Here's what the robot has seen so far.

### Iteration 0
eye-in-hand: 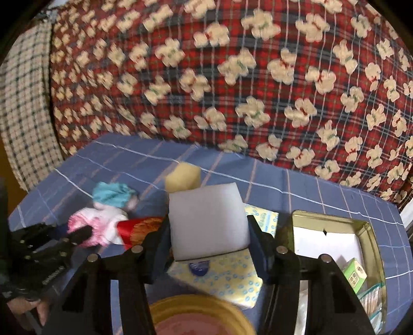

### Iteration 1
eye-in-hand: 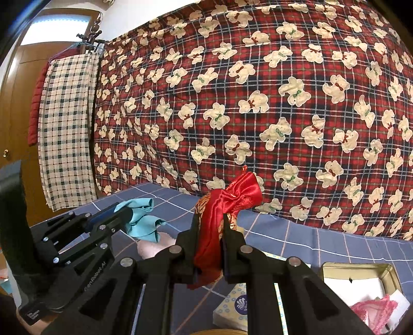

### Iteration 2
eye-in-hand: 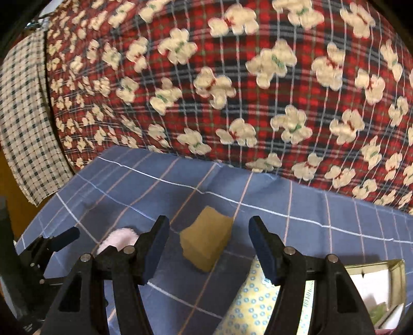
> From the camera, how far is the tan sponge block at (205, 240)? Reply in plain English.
The camera is 0.154 meters from the tan sponge block at (205, 240).
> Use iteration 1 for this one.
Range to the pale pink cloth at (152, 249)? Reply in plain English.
Approximately 0.230 meters.
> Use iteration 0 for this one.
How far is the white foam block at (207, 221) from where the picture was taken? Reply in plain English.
About 0.109 meters from the camera.
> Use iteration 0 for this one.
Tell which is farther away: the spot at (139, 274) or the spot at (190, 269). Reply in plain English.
The farther one is the spot at (190, 269).
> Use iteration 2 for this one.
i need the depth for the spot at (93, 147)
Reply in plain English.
Around 0.535 meters.
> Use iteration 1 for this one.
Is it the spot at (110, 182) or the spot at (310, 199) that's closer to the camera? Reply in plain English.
The closer one is the spot at (310, 199).
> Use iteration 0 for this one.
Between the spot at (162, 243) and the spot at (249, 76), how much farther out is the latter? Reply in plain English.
I'd say 0.183 meters.
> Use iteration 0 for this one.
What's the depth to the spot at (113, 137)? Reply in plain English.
Around 0.468 meters.
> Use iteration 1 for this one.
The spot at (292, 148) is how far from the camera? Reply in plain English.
0.327 meters or so.
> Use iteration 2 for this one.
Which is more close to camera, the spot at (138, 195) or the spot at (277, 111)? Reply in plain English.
Going with the spot at (277, 111).
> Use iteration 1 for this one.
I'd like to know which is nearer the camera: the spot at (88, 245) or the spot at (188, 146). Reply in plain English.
That's the spot at (88, 245).
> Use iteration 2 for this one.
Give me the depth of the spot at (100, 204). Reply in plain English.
0.268 meters or so.
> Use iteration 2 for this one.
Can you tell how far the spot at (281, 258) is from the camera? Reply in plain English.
Close to 0.070 meters.
